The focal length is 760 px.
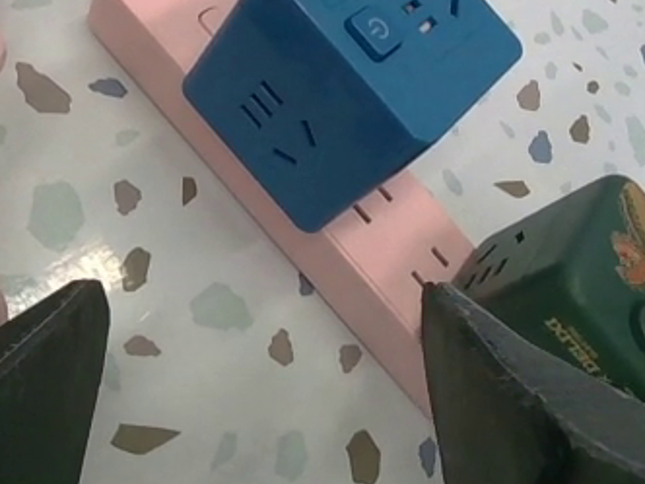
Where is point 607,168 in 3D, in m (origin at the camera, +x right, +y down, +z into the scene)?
(0.131, -0.034, 0.351)

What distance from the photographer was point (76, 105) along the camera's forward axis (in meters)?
0.231

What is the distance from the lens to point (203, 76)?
208 millimetres

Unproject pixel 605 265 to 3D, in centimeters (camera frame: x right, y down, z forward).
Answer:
(7.0, 0.5, 18.9)

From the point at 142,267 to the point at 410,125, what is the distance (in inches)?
3.76

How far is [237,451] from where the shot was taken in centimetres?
22.1

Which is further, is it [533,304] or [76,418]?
[533,304]

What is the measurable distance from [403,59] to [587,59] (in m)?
0.228

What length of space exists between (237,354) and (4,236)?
7.5 cm

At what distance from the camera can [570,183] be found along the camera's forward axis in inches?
13.16

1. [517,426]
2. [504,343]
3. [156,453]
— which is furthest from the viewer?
[156,453]

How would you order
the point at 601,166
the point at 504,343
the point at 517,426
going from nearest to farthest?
the point at 517,426
the point at 504,343
the point at 601,166

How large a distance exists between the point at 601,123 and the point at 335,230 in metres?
0.192

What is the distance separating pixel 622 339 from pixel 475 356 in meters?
0.090

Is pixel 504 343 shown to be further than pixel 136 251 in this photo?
No

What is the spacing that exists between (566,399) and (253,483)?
14.7 cm

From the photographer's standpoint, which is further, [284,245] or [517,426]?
[284,245]

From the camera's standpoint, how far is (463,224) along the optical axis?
29.4 cm

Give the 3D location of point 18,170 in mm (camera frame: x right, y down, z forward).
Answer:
(-88, -21, 216)

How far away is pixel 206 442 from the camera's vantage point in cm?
21.8

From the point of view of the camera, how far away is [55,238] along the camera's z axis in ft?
0.704

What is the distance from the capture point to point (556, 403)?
8.9 cm

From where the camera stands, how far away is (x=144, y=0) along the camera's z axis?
22.4cm
